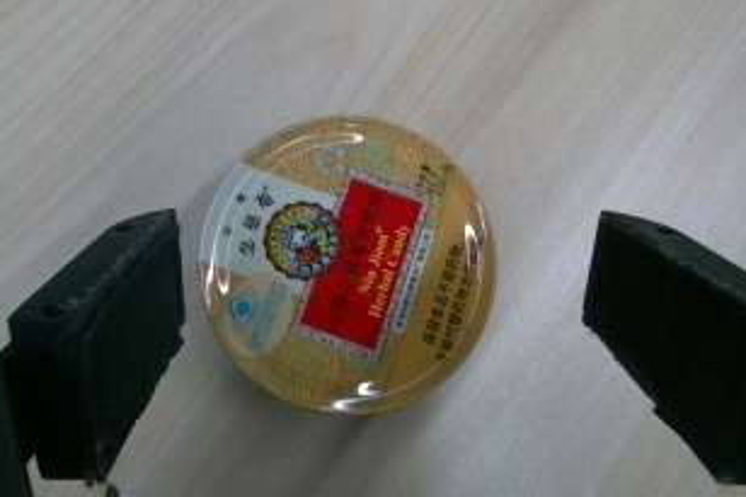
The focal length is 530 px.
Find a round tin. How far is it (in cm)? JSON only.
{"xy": [347, 250], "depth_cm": 12.3}
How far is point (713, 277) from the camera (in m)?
0.070
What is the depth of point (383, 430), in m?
0.137
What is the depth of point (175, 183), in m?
0.148
